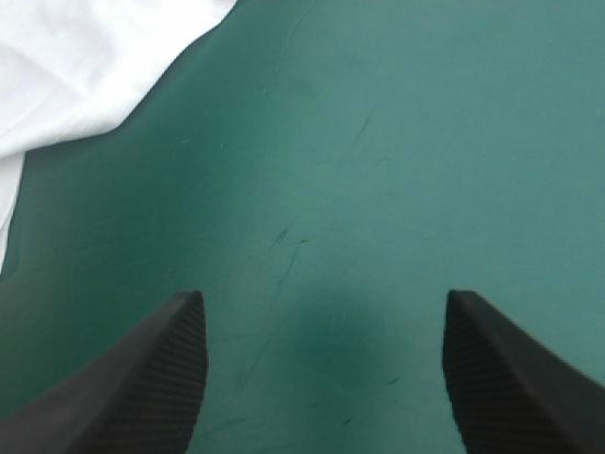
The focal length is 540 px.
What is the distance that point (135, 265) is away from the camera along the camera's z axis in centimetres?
32.4

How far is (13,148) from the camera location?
1.079 feet

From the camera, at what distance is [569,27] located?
33.3 cm

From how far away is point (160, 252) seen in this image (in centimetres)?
32.4

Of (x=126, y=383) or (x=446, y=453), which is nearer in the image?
(x=126, y=383)

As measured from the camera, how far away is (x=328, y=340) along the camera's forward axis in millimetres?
312

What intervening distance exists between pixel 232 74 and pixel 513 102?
0.177m

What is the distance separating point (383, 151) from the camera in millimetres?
328

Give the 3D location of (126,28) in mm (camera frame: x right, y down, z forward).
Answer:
(-111, -126, 339)

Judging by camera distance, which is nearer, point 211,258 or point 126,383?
point 126,383

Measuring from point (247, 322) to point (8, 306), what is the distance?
0.456ft

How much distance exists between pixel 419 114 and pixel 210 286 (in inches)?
6.45

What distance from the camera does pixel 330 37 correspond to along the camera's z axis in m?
0.341

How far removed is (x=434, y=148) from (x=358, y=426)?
166mm

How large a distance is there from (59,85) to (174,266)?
132 mm

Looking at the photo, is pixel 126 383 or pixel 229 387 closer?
pixel 126 383

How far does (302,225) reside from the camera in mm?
323

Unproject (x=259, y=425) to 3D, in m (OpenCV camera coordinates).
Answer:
(-0.023, 0.108, 0.307)

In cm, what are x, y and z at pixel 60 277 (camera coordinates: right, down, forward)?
(-14.1, 2.9, 32.5)

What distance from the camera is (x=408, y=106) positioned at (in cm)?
33.2
